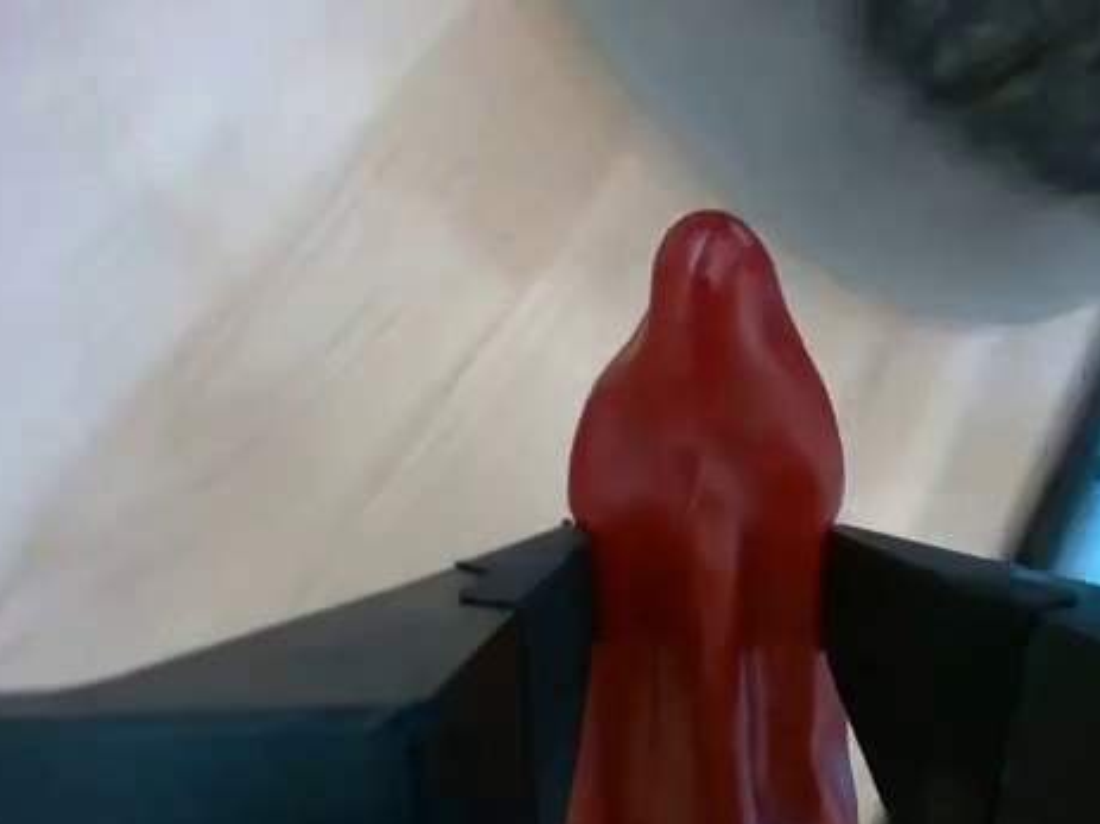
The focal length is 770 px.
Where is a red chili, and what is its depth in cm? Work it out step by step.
Pixel: (702, 478)
Edges: (588, 533), (827, 533)
Span in the image = 827 - 588 = 239 px
Real span ≈ 3.2 cm
Depth = focal length * real span / span in the image = 770 * 3.2 / 239 = 10.3 cm
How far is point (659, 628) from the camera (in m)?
0.101
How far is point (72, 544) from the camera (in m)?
0.134
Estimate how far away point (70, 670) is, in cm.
13.4
